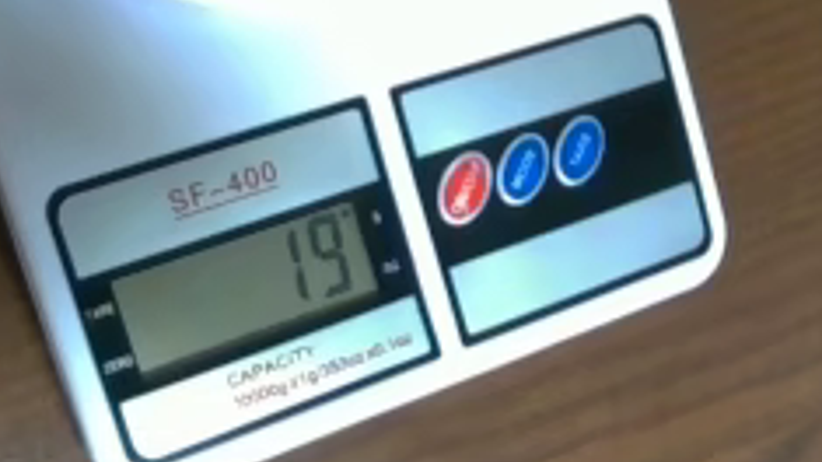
- With pixel columns counted from the left edge, is the centre column minus the display's column positive or negative?
= positive
- When the display is dragged toward the photo's centre, which side of it leads, left or right?
= right
